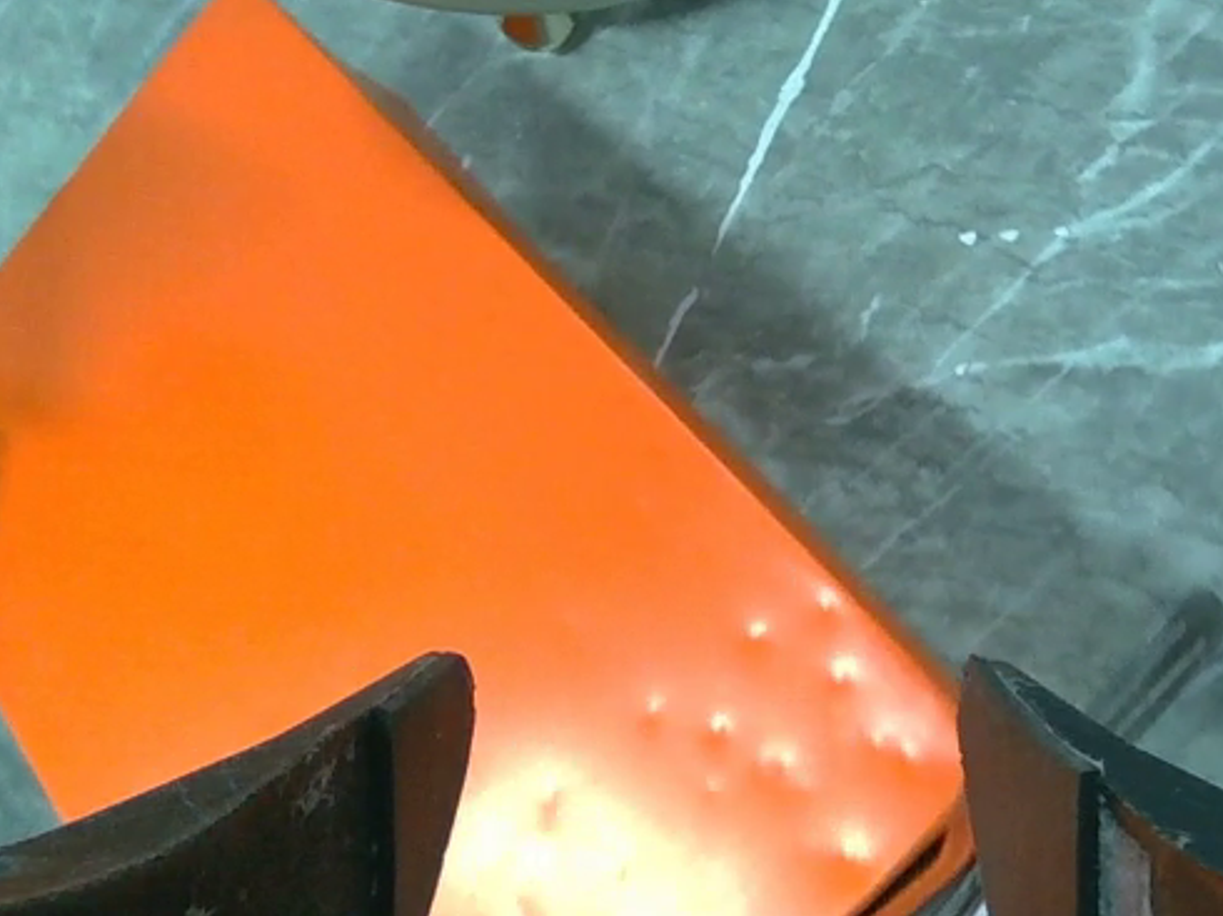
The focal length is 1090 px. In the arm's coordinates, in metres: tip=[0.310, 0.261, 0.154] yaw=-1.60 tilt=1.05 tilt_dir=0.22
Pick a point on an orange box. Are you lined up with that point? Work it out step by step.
Orange box: at (275, 453)
Going straight down, the gripper lands at: (866, 684)
Offset right in the picture ≈ -0.160 m
Offset up in the picture ≈ 0.059 m
Picture right, in the arm's axes = (cos(yaw), sin(yaw)) = (cos(-1.60), sin(-1.60)) = (-0.029, -1.000)
Picture up, in the arm's axes = (-sin(yaw), cos(yaw)) = (1.000, -0.029)
Move = offset right × picture right + offset up × picture up = -0.160 × (-0.029, -1.000) + 0.059 × (1.000, -0.029) = (0.064, 0.158) m
Target = tip + move = (0.310, 0.261) + (0.064, 0.158) = (0.374, 0.419) m
Distance to move = √(0.064² + 0.158²) = 0.170 m
Lined up (within 0.02 m)? 0.170 ≥ 0.02, so no
